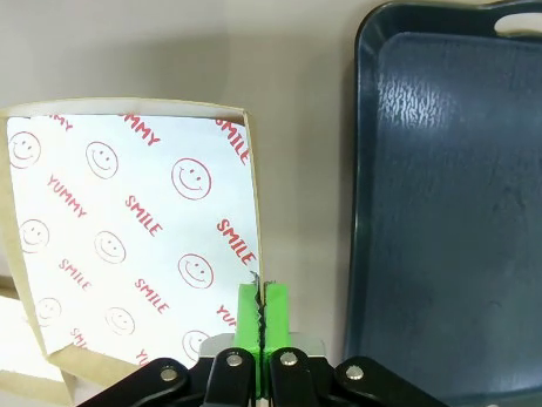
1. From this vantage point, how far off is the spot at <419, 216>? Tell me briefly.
I'd estimate 305 mm.
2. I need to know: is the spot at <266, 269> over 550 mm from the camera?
No.
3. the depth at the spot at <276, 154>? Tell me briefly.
The depth is 297 mm.
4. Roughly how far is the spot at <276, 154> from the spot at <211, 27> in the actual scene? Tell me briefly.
My estimate is 98 mm.
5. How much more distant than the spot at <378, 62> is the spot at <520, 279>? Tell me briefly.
Around 54 mm, I think.
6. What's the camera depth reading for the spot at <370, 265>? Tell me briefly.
The depth is 322 mm.
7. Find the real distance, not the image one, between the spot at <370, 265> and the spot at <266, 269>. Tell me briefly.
81 mm or so.
